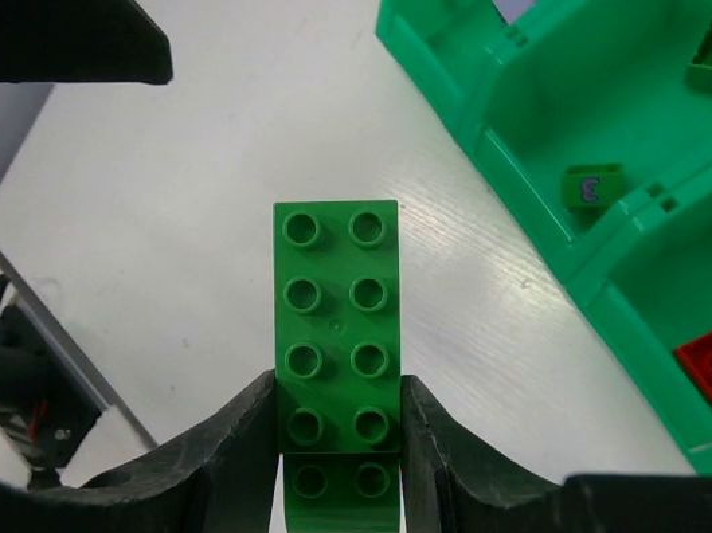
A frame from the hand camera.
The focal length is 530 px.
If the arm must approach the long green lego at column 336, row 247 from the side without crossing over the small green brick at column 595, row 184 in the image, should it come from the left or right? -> left
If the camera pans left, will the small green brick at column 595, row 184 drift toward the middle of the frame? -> no
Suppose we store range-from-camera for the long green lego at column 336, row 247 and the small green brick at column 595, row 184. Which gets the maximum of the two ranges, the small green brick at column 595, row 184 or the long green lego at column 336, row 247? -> the small green brick
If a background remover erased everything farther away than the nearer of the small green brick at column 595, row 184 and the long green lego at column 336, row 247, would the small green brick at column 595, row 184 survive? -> no
